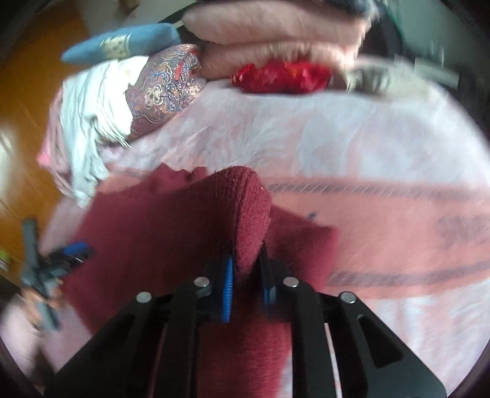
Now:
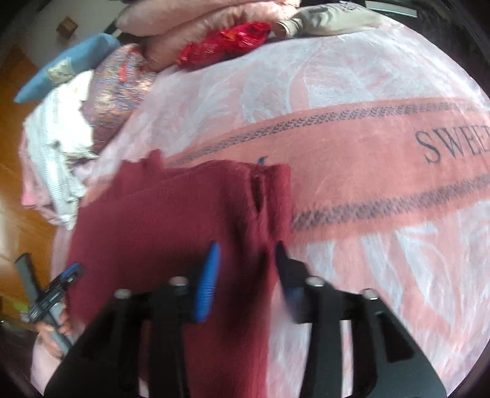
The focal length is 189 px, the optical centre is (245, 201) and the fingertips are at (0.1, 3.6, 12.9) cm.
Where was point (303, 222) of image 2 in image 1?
[339, 280]
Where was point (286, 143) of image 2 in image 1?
[336, 206]
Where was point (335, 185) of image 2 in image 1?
[369, 254]
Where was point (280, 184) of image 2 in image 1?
[330, 245]
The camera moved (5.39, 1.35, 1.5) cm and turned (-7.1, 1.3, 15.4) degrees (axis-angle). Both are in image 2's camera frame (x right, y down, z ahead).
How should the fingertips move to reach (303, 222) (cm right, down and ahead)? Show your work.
In image 1: (339, 280)
Lens distortion: too large to triangulate
Estimated depth ≈ 14.9 cm
Right of the camera = (x − centre x) × depth ÷ focal length = (303 − 245) × 14.9 ÷ 189 = 4.6 cm
Down from the camera = (y − centre y) × depth ÷ focal length = (222 − 201) × 14.9 ÷ 189 = 1.7 cm
From the fingertips = (right, down, depth) − fingertips = (4.6, 1.7, 14.9) − (0.1, 3.6, 12.9) = (4.5, -1.9, 2.0) cm
Is that point where the fingertips would close? no
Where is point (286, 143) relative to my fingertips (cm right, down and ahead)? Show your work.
In image 1: (336, 206)
Lens distortion: too large to triangulate
Estimated depth ≈ 18.9 cm
Right of the camera ≈ 4.2 cm
Down from the camera ≈ -6.0 cm
From the fingertips = (right, down, depth) − fingertips = (4.2, -6.0, 18.9) − (0.1, 3.6, 12.9) = (4.1, -9.6, 6.0) cm
Is that point where the fingertips would close? no
